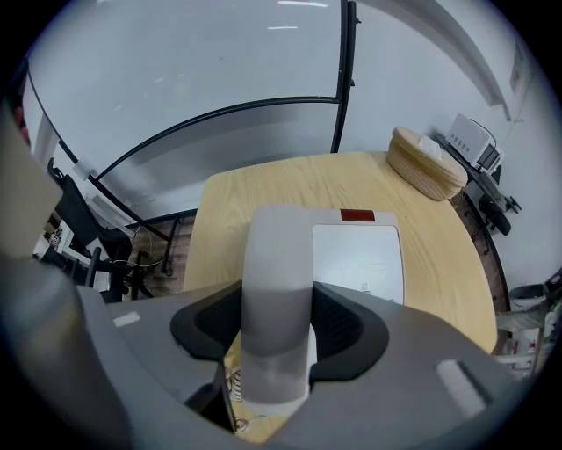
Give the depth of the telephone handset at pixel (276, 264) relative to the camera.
Around 88 mm
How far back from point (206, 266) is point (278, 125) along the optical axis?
Around 380 mm
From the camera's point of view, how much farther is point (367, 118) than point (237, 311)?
Around 469 mm
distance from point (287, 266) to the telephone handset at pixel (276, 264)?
Around 8 mm
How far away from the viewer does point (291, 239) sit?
Around 95 mm
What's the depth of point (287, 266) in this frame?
Around 87 mm
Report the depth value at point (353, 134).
Around 637 mm
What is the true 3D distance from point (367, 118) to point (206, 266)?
Around 951 mm
